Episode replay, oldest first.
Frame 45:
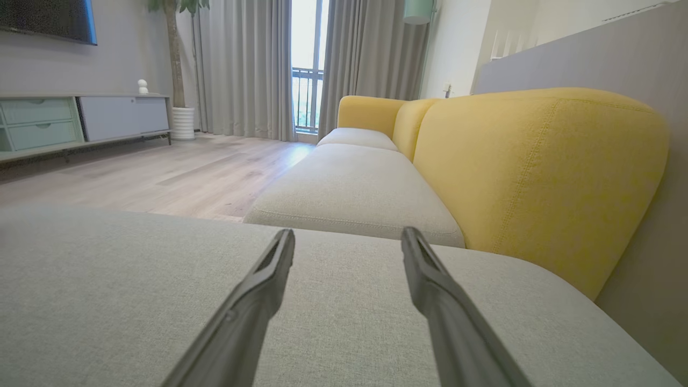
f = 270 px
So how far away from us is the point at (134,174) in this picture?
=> 5.9 feet
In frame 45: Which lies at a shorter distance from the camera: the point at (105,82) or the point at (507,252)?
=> The point at (507,252)
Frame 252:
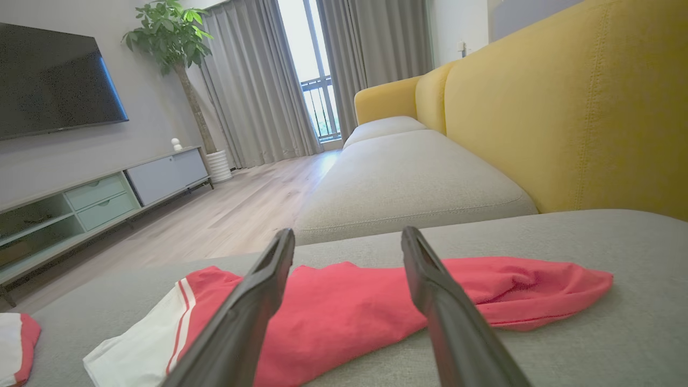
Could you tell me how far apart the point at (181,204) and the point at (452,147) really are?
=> 8.6 feet
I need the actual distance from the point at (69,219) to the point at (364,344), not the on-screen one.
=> 7.7 feet
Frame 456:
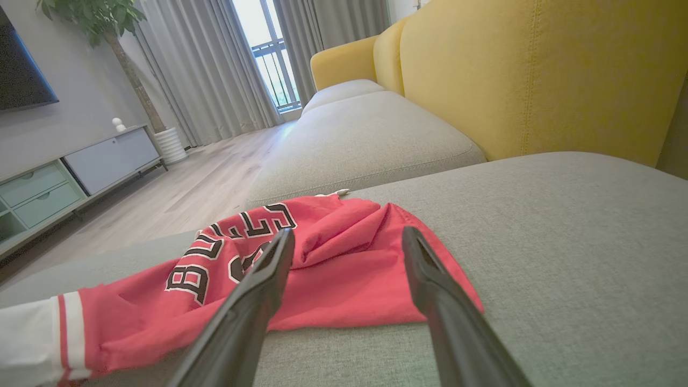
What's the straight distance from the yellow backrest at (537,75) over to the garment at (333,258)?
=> 1.5 feet
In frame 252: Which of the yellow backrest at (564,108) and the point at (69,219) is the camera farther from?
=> The point at (69,219)
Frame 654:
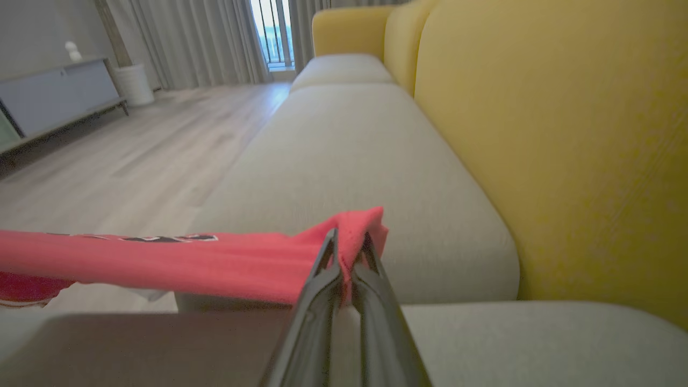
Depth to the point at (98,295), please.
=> 2.5 feet
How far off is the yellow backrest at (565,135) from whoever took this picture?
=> 1.1 feet
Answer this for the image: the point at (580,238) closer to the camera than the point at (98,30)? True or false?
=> True
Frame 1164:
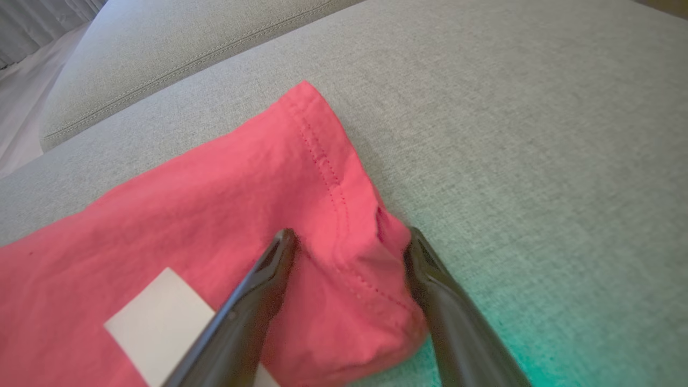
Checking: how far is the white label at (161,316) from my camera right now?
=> 0.3 feet
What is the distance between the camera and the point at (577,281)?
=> 0.3 feet
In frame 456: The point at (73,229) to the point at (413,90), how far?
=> 8.1 feet
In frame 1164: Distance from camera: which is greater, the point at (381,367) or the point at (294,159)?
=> The point at (294,159)
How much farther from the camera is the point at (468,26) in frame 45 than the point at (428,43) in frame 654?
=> 2.6 feet
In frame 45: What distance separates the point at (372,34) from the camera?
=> 10.4 feet
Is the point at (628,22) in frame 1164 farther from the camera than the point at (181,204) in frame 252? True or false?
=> False
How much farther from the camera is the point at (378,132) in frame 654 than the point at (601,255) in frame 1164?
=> 2.0 feet
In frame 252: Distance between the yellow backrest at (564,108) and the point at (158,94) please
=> 11.7 feet
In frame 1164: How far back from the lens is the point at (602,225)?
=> 0.3 feet
